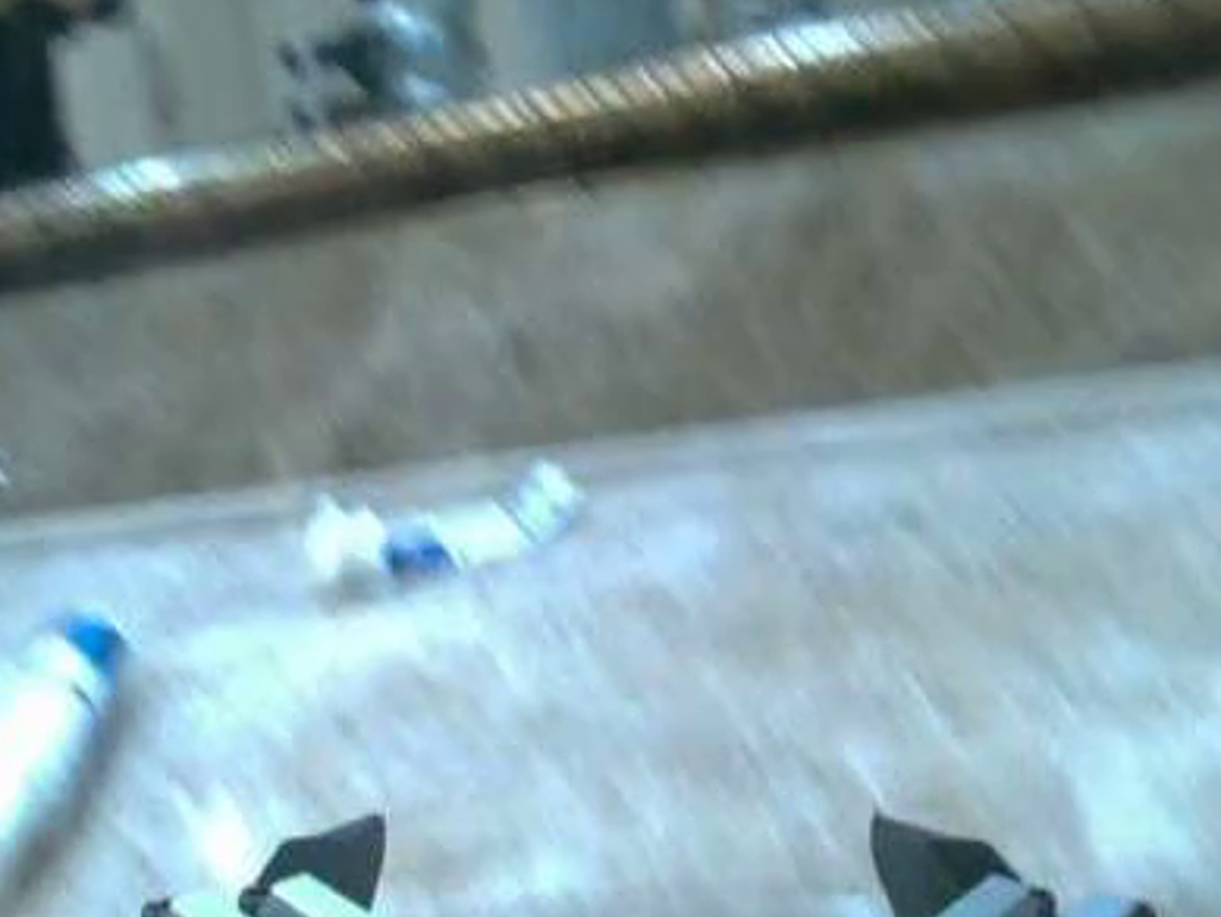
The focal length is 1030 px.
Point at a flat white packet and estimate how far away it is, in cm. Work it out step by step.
Position in the image: (447, 529)
Edge pixels: (301, 547), (577, 506)
Size in the image = sqrt((577 - 301)^2 + (547 - 506)^2) = 279 px
Physical size: about 15.9 cm
Depth = focal length * physical size / size in the image = 1030 * 15.9 / 279 = 58.7 cm
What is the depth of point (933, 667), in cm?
41.4
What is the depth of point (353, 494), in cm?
69.6
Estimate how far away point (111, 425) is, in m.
0.732
